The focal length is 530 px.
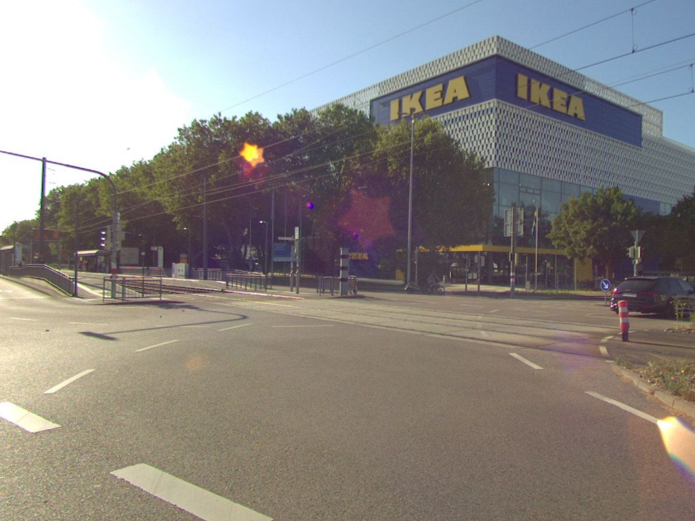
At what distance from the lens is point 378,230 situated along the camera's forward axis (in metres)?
53.6

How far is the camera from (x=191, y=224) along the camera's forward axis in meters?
68.7

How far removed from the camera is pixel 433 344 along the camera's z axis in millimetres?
10332

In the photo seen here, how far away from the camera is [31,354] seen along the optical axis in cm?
998

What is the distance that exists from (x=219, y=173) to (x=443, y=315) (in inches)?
2380

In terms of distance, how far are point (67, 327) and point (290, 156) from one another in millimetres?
50467

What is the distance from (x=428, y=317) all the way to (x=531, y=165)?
62050 mm

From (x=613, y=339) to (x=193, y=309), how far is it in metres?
14.5

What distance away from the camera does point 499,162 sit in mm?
68342

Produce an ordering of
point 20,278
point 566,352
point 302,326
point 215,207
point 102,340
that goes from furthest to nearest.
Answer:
1. point 215,207
2. point 20,278
3. point 302,326
4. point 102,340
5. point 566,352

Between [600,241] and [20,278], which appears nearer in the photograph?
[20,278]

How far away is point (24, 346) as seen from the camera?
36.3 feet

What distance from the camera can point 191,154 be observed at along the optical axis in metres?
69.7

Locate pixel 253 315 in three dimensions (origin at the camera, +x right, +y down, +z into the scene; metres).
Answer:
(-2.95, 1.70, 17.24)

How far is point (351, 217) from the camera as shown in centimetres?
5748

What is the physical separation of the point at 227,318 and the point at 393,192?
35785mm

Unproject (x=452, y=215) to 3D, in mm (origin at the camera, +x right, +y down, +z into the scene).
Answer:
(10572, -4436, 52610)

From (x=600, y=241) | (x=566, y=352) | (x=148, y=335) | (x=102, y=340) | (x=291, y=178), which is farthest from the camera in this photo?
(x=291, y=178)

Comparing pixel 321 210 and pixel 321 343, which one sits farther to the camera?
pixel 321 210

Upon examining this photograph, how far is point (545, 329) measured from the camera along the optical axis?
42.4 ft

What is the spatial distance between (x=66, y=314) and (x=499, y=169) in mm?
59245

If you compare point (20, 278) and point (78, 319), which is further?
point (20, 278)

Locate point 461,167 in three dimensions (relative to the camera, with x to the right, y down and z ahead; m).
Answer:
(11.19, -8.82, 50.93)
